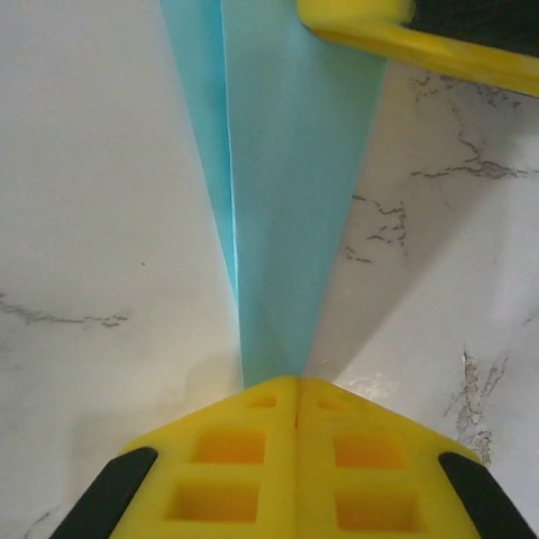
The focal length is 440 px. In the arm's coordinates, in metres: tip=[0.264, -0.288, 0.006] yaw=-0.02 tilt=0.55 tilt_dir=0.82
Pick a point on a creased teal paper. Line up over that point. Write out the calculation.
Creased teal paper: at (302, 92)
Going straight down, the gripper lands at: (297, 404)
Gap right in the picture ≈ 0.000 m
Gap up in the picture ≈ 0.065 m
Picture right, in the arm's axes = (cos(yaw), sin(yaw)) = (cos(-0.02), sin(-0.02)) = (1.000, -0.020)
Picture up, in the arm's axes = (-sin(yaw), cos(yaw)) = (0.020, 1.000)
Move = gap right * picture right + gap up * picture up = 0.000 * (1.000, -0.020) + 0.065 * (0.020, 1.000) = (0.001, 0.065) m
New position = tip + move = (0.264, -0.288) + (0.001, 0.065) = (0.265, -0.223) m
Distance to move = sqrt(0.001^2 + 0.065^2) = 0.065 m
Lined up before the move (within 0.02 m)? 0.065 >= 0.02, so no
